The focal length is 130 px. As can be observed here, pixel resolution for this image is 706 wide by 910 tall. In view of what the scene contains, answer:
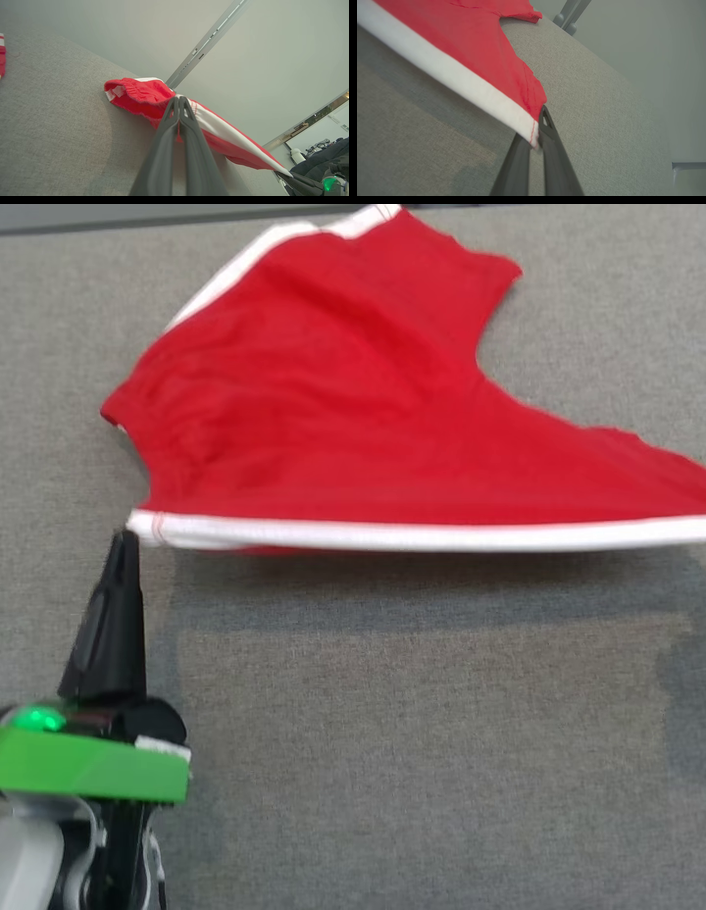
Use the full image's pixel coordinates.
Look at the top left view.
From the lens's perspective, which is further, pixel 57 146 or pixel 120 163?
pixel 120 163

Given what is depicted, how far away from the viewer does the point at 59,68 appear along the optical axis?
21.9 centimetres

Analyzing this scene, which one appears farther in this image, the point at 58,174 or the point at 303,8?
the point at 303,8

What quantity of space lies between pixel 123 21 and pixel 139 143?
529 mm

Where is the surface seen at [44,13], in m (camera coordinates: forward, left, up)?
(0.481, 0.498, 0.308)

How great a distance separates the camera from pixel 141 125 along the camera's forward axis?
0.245 meters

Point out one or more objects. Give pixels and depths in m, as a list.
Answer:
- metal rail (206, 41): 0.658 m
- red cloth (142, 98): 0.206 m

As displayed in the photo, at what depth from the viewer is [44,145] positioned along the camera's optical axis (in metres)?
0.136

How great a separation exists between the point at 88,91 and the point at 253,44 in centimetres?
77.8

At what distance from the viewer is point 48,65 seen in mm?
209

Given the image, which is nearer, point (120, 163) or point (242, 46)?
point (120, 163)

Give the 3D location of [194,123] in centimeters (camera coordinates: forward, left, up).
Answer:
(7.6, -1.2, -1.7)

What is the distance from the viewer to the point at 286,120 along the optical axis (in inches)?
43.31

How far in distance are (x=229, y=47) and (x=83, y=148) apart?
0.732 m

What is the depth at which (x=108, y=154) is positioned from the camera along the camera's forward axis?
0.568 ft

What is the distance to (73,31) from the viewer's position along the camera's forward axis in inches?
21.09

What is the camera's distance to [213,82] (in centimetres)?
81.2

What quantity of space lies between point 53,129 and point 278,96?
115.1 cm
